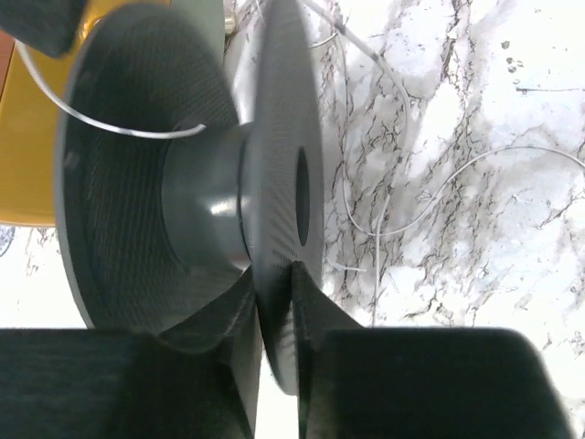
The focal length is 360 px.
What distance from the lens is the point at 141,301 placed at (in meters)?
0.141

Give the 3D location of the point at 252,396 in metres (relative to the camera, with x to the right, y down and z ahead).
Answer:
(-0.012, 0.049, 0.101)

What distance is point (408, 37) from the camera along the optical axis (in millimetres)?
277

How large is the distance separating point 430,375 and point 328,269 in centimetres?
26.5

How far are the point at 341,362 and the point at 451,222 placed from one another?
25.8 centimetres

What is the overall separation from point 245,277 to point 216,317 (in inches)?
1.37

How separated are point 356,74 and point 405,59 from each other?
39 millimetres

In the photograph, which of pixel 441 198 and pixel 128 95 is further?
pixel 441 198

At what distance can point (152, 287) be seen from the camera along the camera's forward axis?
0.147 metres

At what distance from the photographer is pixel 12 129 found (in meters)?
0.176

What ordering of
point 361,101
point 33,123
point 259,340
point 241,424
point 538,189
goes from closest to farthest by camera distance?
point 241,424, point 259,340, point 33,123, point 538,189, point 361,101

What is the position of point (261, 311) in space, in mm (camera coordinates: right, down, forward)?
(-11, 28, 114)

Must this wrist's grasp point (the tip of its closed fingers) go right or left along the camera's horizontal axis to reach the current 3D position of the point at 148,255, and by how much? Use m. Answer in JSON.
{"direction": "left", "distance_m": 0.053}

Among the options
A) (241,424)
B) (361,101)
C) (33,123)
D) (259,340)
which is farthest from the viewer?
(361,101)

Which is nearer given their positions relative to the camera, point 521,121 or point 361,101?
point 521,121

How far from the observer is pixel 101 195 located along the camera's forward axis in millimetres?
125

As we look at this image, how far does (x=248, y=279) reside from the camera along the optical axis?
0.119m

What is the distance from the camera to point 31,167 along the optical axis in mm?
190

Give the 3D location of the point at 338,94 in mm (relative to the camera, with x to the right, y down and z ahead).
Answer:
(35, -106, 294)

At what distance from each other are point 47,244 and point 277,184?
1.260 feet

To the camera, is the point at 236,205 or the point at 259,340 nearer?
the point at 259,340

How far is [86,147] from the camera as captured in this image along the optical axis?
0.119 m

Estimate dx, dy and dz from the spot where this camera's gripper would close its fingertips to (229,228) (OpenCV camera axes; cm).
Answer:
(-2.2, -1.7, 0.6)

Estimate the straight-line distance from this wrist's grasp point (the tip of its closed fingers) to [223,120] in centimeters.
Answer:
9.6

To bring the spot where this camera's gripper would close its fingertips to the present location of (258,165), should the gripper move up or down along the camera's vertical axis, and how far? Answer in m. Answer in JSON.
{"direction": "up", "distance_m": 0.037}

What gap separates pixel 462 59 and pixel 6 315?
0.544 m

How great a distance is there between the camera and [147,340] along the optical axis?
3.9 centimetres
